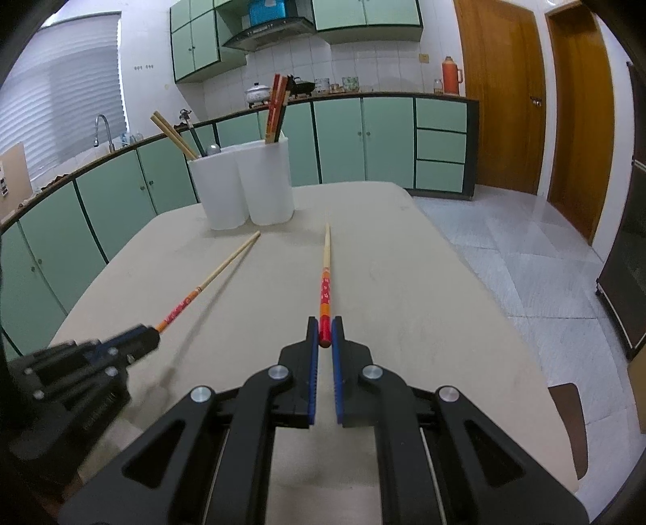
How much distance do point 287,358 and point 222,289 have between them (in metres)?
0.182

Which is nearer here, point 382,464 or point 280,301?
point 382,464

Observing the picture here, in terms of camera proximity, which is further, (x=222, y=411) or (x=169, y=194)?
(x=169, y=194)

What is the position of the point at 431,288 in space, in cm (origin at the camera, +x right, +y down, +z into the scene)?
(10.1, 2.2, 21.8)

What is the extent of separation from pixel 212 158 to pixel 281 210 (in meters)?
0.129

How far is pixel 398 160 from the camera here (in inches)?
63.32

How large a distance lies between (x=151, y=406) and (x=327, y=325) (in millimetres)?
158

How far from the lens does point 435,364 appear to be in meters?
0.154

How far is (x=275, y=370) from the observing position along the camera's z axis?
8.2 centimetres

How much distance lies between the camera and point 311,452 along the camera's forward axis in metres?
0.114

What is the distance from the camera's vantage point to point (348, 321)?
199mm

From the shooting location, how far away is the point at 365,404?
0.237 ft

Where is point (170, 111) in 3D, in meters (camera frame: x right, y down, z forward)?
(-1.527, -1.525, 1.760)

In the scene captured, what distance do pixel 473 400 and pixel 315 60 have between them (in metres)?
2.510

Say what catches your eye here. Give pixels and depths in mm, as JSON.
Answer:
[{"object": "holders", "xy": [246, 186], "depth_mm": 330}, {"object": "tiled floor", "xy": [525, 263], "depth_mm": 976}]

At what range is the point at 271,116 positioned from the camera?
0.862ft

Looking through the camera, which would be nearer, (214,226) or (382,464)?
(382,464)

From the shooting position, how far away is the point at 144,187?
1248 millimetres
